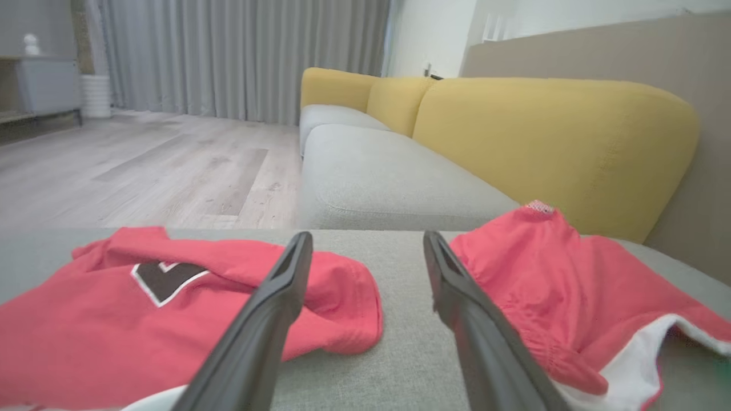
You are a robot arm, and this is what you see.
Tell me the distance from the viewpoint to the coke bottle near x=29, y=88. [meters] I'd need a view that shows the coke bottle, and this one doesn't.
I want to know how far the yellow backrest near x=542, y=131 is from the camera. [meters] approx. 0.76 metres
